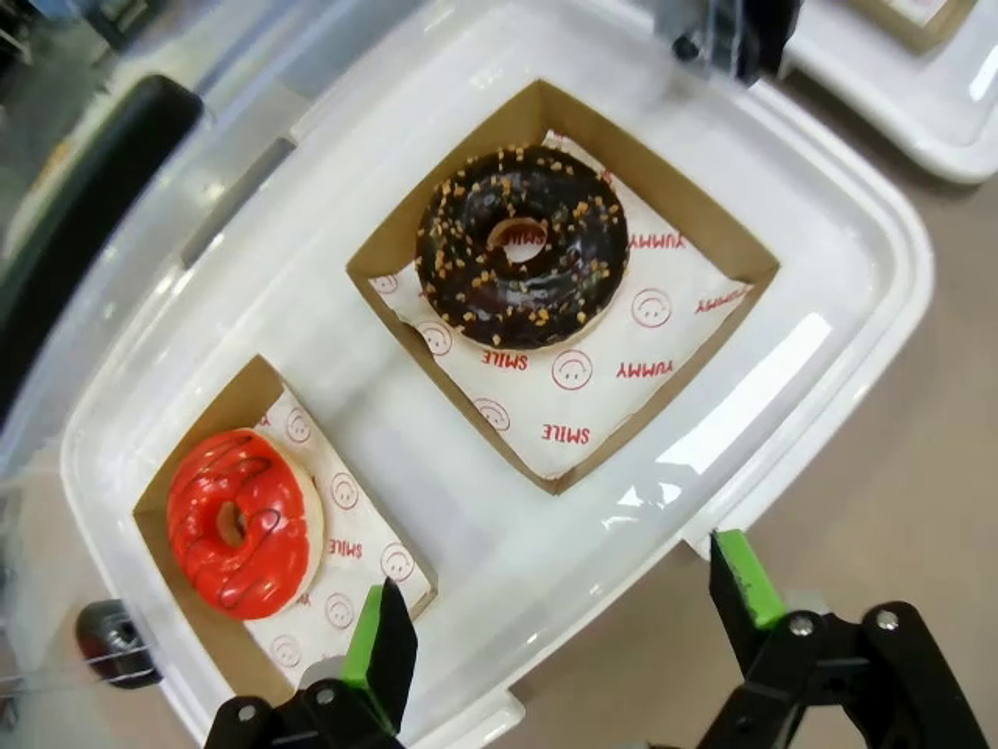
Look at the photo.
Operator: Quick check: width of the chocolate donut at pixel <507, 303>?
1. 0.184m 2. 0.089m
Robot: 2. 0.089m
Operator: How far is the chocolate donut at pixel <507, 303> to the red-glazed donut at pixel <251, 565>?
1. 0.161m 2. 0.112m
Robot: 1. 0.161m
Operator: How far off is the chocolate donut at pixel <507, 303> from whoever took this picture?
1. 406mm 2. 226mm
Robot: 2. 226mm
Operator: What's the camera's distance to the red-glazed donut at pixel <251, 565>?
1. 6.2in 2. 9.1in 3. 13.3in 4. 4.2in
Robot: 2. 9.1in
